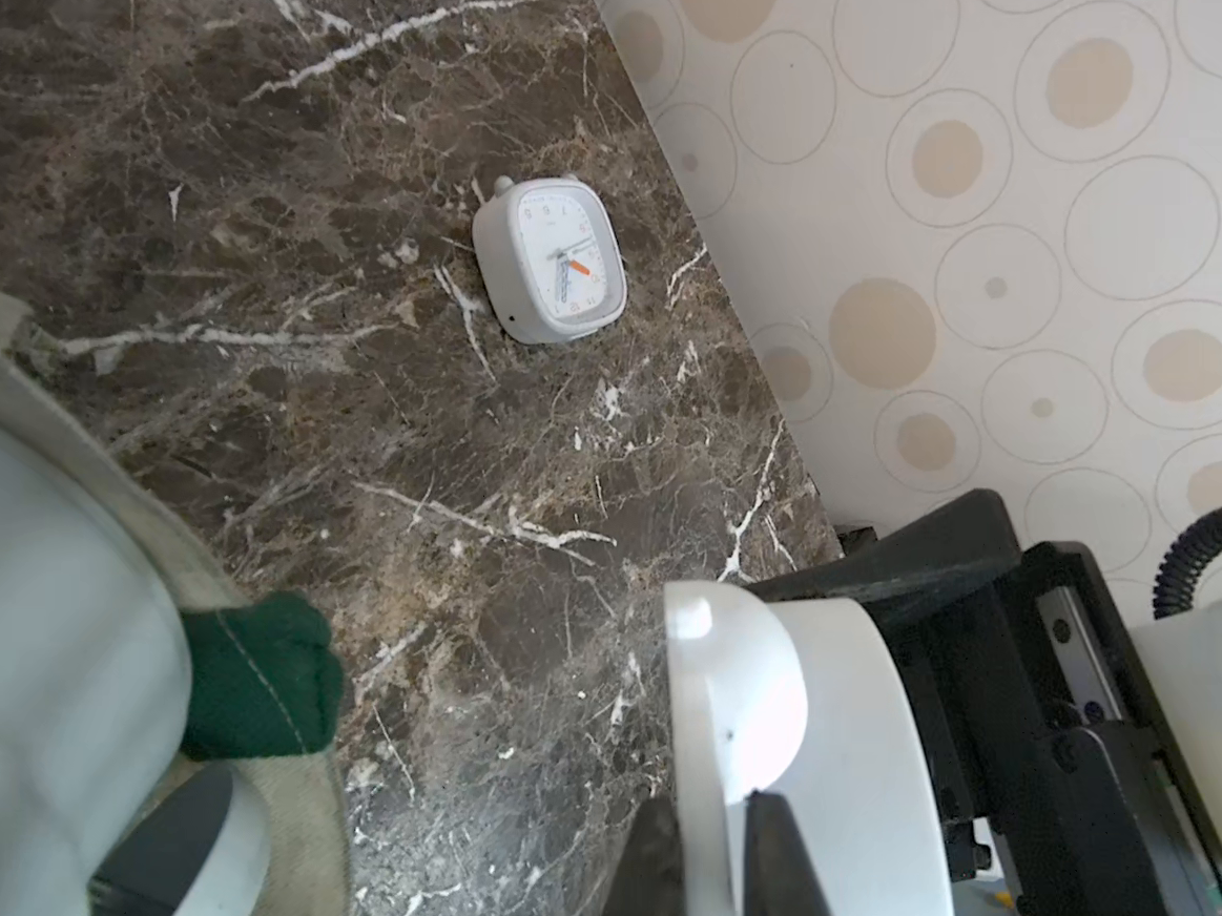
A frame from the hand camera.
the small white clock width: 3.6 inches
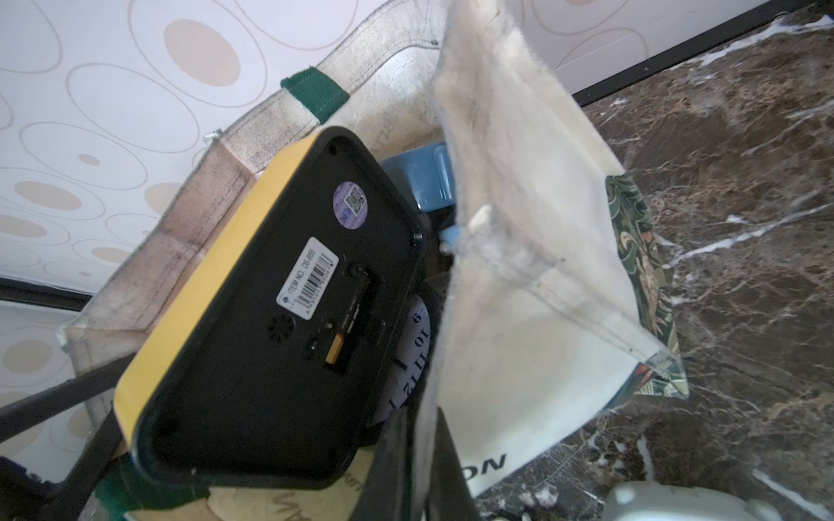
the dark green strap at column 311, row 85 width: 1.5 inches
